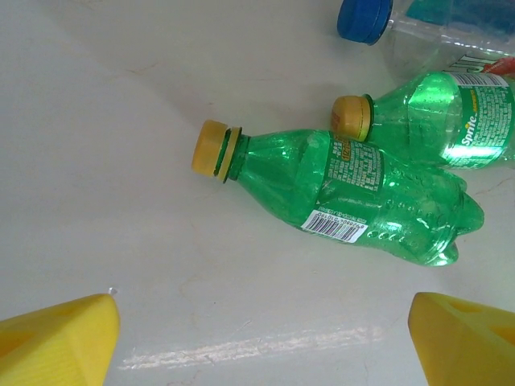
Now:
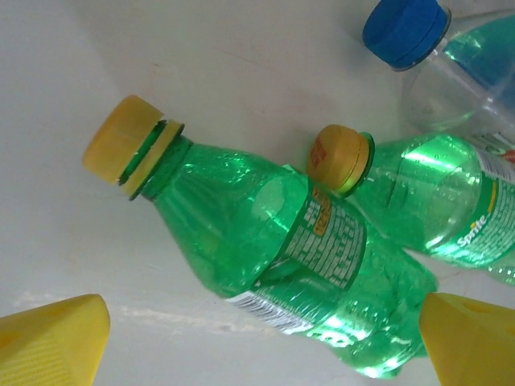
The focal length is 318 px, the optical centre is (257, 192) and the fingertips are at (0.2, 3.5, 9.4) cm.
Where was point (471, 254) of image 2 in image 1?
[480, 149]
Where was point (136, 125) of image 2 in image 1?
[216, 134]
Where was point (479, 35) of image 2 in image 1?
out of view
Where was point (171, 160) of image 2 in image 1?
[241, 150]
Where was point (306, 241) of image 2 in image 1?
[339, 166]
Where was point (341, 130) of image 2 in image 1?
[345, 99]
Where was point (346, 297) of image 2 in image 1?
[382, 198]
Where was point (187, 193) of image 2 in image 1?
[256, 166]
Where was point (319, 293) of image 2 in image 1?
[362, 198]
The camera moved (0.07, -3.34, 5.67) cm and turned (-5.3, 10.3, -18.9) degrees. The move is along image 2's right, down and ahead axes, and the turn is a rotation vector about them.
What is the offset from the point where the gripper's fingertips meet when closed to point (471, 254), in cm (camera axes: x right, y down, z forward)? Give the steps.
In image 1: (480, 149)
Lens distortion: small
Without the rotation = (480, 149) rotated by (5.3, -10.3, 18.9) degrees = (411, 184)
Shift in y = 184 - 254 = -70 px
Pixels from centre = 184 - 192 = -8 px
Depth = (focal length * move down - pixels from centre * move ahead) / shift = (318 * (-3.34) - (-8) * 5.67) / (-70) = (-1062.12 - (-45.36)) / (-70) = -1016.76 / (-70) = 14.5 cm
Right of the camera = (x - centre x) * depth / focal length = (471 - 257) * 14.5 / 318 = 9.8 cm
Down from the camera = (y - centre y) * depth / focal length = (254 - 192) * 14.5 / 318 = 2.8 cm
Offset = (right, down, depth) - fingertips = (9.8, 2.8, 14.5) - (0.2, 3.5, 9.4) = (9.6, -0.7, 5.1) cm
Between the fingers? no
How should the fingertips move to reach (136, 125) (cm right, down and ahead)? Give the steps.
In image 1: (216, 134)
Lens distortion: small
Without the rotation = (216, 134) rotated by (5.3, -10.3, 18.9) degrees = (183, 80)
Shift in x = 183 - 136 = 47 px
Pixels from centre = 183 - 257 = -74 px
Depth = (focal length * move right - pixels from centre * move ahead) / shift = (318 * 0.07 - (-74) * 5.67) / 47 = (22.26 - (-419.58)) / 47 = 441.84 / 47 = 9.4 cm
Right of the camera = (x - centre x) * depth / focal length = (136 - 257) * 9.4 / 318 = -3.6 cm
Down from the camera = (y - centre y) * depth / focal length = (125 - 192) * 9.4 / 318 = -2.0 cm
Offset = (right, down, depth) - fingertips = (-3.6, -2.0, 9.4) - (0.2, 3.5, 9.4) = (-3.8, -5.5, 0.0) cm
Between the fingers? no
